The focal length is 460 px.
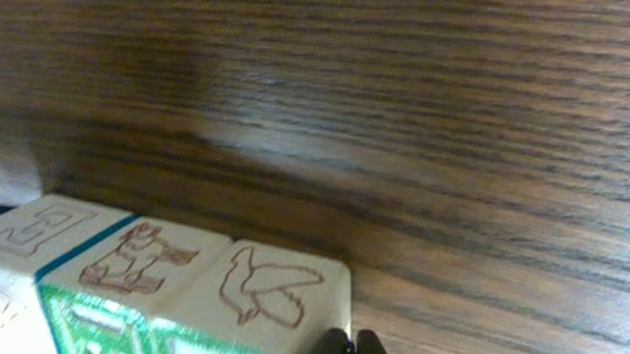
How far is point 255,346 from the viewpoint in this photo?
0.277 ft

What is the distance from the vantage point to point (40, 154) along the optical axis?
0.445 feet

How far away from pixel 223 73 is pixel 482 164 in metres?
0.056

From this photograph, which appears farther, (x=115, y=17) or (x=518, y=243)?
(x=115, y=17)

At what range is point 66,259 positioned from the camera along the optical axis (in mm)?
109

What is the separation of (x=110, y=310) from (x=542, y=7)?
9.8 cm

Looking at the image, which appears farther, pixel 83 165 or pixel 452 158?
pixel 83 165

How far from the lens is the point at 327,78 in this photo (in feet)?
0.293

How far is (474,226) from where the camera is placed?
0.286ft

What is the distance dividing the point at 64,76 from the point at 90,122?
0.042 feet

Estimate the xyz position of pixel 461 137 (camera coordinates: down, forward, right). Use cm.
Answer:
(-0.7, 8.2, 2.7)

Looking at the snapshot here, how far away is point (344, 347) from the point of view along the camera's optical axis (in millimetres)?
83

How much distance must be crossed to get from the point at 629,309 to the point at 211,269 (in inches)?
3.32

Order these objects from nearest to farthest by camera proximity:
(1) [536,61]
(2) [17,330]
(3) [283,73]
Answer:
(1) [536,61], (3) [283,73], (2) [17,330]

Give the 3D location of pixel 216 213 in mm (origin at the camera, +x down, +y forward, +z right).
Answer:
(9, 115, -24)

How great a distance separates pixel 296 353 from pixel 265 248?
1.19 inches

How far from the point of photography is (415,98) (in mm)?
83

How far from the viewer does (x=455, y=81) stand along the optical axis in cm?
7.9

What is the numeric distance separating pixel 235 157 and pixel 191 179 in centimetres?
1.5

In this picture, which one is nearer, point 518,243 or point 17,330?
point 518,243

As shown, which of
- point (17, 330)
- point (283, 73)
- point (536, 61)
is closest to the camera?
point (536, 61)

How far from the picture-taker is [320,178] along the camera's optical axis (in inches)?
3.87

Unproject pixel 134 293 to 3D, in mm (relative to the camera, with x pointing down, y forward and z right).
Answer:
(24, 98, -37)
